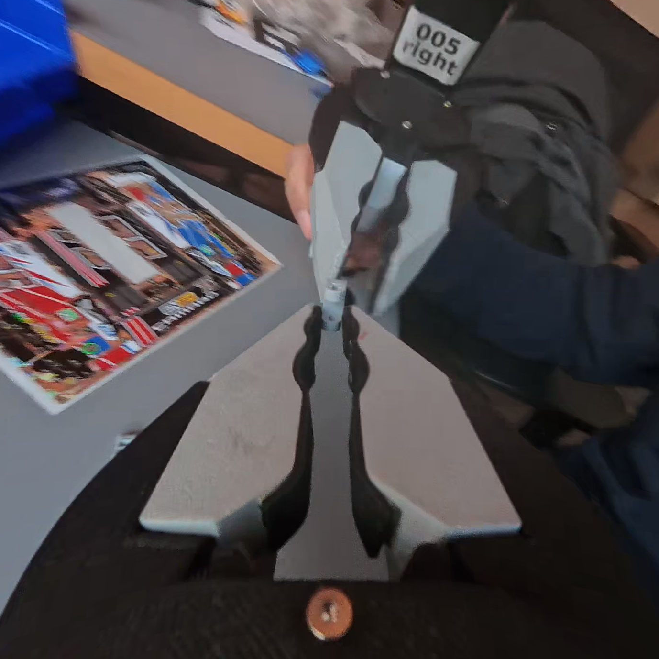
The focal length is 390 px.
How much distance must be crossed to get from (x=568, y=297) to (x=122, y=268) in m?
0.363

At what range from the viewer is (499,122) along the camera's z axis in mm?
769

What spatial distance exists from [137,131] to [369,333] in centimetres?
36.1

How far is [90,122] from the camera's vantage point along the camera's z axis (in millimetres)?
361

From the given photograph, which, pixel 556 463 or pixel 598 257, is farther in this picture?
pixel 598 257

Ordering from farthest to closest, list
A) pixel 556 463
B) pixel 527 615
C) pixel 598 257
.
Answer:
pixel 598 257
pixel 556 463
pixel 527 615

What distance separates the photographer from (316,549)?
20.0 cm

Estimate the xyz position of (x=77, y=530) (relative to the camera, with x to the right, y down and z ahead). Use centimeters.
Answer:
(-4.1, 3.3, 6.2)

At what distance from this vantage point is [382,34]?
0.579 meters

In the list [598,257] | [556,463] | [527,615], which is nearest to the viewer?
[527,615]

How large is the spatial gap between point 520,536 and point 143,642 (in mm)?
56

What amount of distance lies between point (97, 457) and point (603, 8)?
1197 millimetres

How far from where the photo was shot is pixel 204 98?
1.051 feet

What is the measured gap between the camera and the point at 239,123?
32.8 cm

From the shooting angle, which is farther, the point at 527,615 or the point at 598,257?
the point at 598,257

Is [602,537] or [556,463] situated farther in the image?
[556,463]

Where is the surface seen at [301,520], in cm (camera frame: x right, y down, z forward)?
(-0.6, 3.9, 7.7)

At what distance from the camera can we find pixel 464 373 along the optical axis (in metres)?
0.398

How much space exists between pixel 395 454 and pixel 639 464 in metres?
0.275

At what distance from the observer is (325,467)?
0.763 feet

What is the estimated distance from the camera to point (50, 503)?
0.553 feet

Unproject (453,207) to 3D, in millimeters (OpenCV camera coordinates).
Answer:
(62, -59, 194)

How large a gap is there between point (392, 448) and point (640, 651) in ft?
0.143
